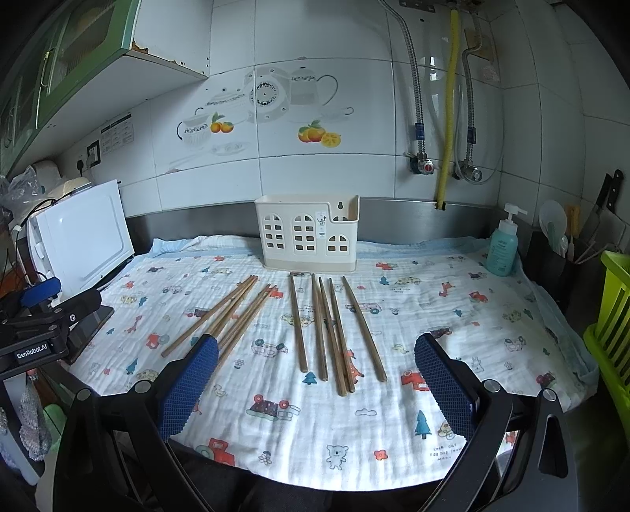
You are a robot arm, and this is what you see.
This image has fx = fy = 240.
The camera's distance to the spot at (316,214) comes out to 41.8 centimeters.
Seen from the camera, of the spot at (178,271) and the spot at (208,410) the further one is the spot at (178,271).
Measured from the camera, the spot at (384,335) is 31.6 centimeters away.
In the depth comparison of the spot at (404,407) and the spot at (238,264), the closer one is the spot at (404,407).
The camera sees the spot at (373,179) at a depth of 54.7 centimeters.
A straight line from the spot at (384,335) to the spot at (178,271) would be 45.8 centimeters long.
